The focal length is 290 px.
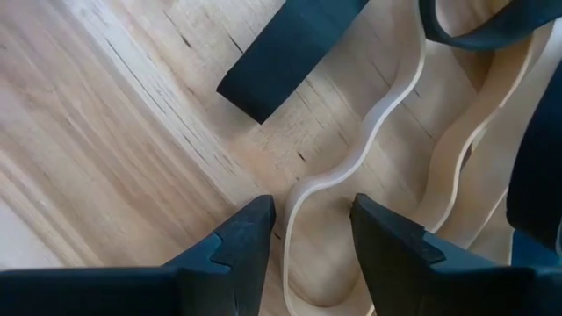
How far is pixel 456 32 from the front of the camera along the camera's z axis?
0.102 metres

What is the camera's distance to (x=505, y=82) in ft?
0.309

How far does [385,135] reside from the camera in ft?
0.349

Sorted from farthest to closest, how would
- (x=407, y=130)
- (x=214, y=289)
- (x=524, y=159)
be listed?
(x=407, y=130) > (x=524, y=159) > (x=214, y=289)

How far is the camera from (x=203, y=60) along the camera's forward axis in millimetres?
95

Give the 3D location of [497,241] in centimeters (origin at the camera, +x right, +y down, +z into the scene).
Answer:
(7.5, 3.0, 10.0)

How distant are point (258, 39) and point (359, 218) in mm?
64

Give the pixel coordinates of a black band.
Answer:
[290,53]

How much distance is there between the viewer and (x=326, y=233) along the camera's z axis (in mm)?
110

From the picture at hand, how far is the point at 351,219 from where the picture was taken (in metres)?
0.102

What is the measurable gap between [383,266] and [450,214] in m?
0.045

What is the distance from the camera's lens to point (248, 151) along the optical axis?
10.1 cm

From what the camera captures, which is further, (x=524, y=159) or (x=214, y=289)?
(x=524, y=159)

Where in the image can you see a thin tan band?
[356,162]

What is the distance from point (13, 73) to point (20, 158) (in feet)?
0.089

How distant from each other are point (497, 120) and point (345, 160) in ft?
0.174

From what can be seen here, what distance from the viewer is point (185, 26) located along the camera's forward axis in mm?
92

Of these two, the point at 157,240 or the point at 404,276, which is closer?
the point at 404,276

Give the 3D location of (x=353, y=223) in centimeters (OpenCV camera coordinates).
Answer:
(2.4, 2.3, 10.1)
